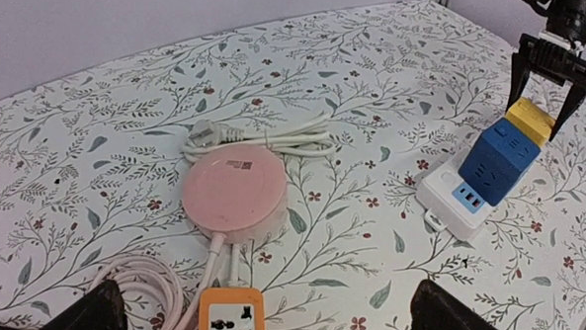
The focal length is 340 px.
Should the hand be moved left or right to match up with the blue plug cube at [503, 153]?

Right

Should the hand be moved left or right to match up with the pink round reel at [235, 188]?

Left

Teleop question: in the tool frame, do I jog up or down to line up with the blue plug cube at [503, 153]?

Down

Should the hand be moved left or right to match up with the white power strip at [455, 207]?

Right

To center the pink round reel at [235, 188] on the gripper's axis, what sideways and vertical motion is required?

Left: 3.0cm, down: 8.8cm

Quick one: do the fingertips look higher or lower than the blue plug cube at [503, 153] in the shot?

Lower

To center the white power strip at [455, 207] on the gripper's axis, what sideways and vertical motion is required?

Right: 18.5cm, down: 10.5cm

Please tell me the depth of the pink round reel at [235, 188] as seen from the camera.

Approx. 30.5cm

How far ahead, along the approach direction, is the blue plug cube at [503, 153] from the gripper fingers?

Approx. 17.3cm

